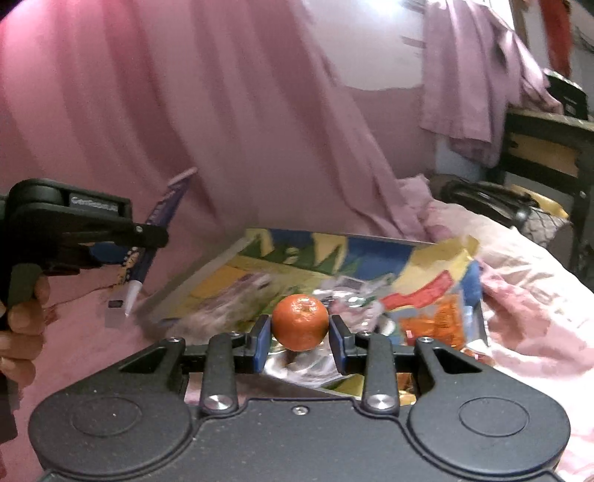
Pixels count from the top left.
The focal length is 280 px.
Prompt: Is point 103,82 or is point 239,417 the farther one from the camera?
Response: Point 103,82

Prompt: How far does point 112,83 lie from the point of view of this shot?
Response: 0.305 m

Prompt: Point 130,231 vs point 209,84, which is nearer the lens?
Response: Point 130,231

Prompt: depth of point 244,93
Response: 0.398 m

